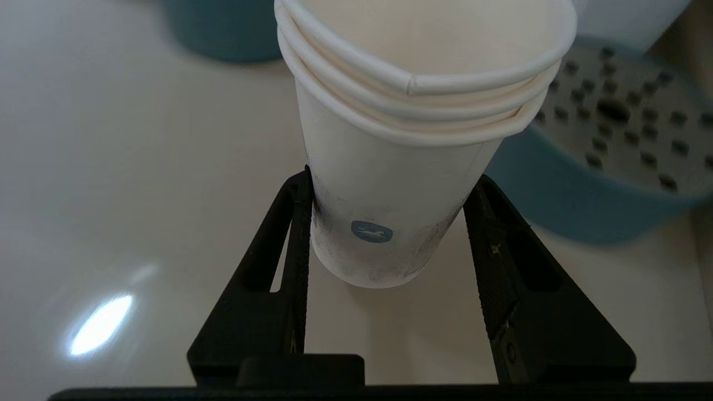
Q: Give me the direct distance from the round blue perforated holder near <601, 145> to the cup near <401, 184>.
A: 145 mm.
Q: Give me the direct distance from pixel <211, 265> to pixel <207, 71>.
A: 157 mm.
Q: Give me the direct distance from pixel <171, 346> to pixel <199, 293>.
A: 25 mm.
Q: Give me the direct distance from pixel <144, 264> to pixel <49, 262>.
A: 45 mm.
